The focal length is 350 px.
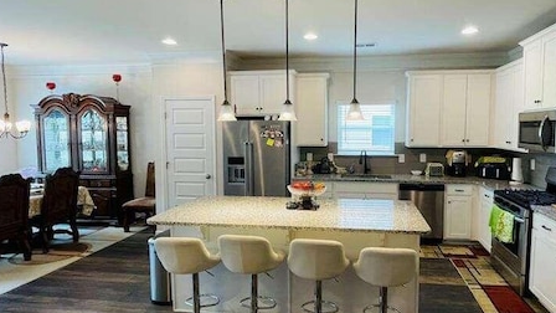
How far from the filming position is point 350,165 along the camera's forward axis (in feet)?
17.6

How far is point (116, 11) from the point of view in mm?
3552

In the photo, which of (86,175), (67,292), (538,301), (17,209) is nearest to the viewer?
(538,301)

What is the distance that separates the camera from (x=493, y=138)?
14.6 ft

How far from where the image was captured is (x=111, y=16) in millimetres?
3717

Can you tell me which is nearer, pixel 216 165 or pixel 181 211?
pixel 181 211

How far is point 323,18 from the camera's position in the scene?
343cm

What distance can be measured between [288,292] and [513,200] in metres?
2.31

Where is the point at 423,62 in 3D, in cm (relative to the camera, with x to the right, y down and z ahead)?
(218, -140, 500)

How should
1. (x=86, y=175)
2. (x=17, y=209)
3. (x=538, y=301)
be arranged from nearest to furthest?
1. (x=538, y=301)
2. (x=17, y=209)
3. (x=86, y=175)

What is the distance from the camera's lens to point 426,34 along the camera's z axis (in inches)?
153

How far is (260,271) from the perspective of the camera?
2.46 meters

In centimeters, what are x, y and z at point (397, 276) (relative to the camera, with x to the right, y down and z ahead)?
(77, 76, 219)

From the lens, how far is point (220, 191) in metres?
5.28

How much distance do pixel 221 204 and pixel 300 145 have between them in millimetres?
2174

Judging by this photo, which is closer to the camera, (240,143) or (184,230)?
(184,230)

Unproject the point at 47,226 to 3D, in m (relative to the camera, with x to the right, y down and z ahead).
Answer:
(-2.94, 0.90, 5.06)

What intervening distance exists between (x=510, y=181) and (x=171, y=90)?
190 inches

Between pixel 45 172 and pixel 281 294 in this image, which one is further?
pixel 45 172

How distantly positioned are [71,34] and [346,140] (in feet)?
12.4

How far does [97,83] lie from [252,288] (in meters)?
5.35

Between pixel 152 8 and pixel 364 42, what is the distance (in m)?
2.44

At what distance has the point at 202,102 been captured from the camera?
206 inches
